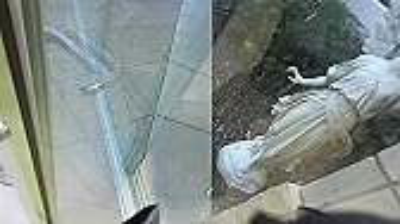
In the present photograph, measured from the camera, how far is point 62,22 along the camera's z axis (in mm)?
357

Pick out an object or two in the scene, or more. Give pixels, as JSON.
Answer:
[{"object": "pale statue", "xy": [315, 120]}]
